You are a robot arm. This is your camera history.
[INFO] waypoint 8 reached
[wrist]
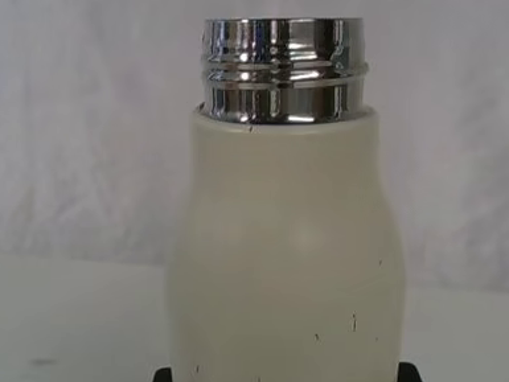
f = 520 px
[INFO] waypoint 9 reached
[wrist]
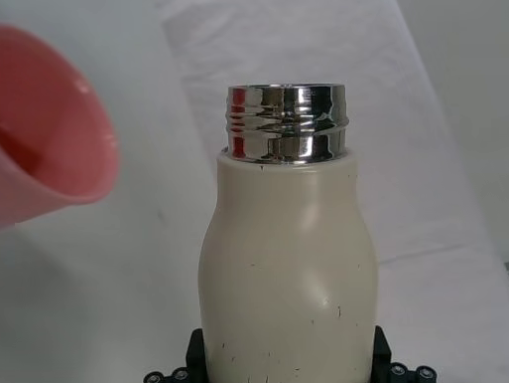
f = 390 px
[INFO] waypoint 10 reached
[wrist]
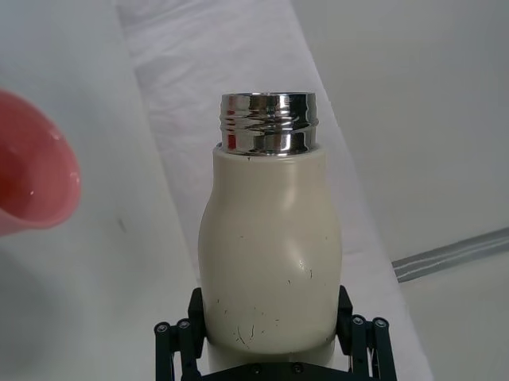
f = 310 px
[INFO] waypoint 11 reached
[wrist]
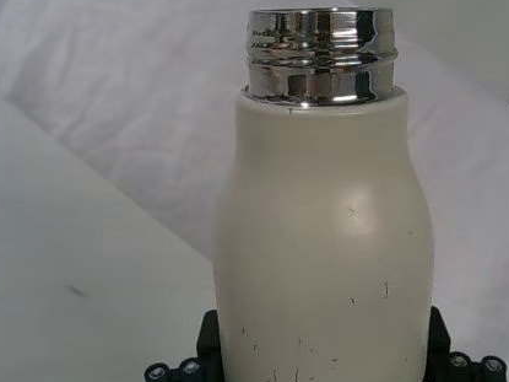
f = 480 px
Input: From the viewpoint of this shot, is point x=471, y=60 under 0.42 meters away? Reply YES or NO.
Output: NO
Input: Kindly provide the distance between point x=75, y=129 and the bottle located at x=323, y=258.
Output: Around 0.582 meters
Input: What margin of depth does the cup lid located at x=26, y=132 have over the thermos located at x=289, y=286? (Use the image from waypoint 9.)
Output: Around 0.054 meters
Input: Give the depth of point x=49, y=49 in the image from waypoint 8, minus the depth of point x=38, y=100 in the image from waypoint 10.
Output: 0.255 meters
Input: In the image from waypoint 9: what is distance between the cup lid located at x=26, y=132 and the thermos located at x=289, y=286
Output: Around 0.133 meters
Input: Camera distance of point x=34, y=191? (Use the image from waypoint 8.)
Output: Around 0.598 meters
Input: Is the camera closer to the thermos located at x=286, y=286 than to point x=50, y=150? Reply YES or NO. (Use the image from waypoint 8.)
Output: YES
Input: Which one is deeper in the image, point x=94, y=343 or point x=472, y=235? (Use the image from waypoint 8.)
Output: Point x=472, y=235
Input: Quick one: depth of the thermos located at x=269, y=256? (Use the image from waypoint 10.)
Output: Around 0.121 meters
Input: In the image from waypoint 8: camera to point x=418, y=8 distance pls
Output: Around 0.450 meters
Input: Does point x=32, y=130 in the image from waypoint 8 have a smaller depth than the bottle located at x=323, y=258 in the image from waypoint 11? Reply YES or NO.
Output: NO
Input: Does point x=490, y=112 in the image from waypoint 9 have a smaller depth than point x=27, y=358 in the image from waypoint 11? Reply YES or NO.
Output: NO
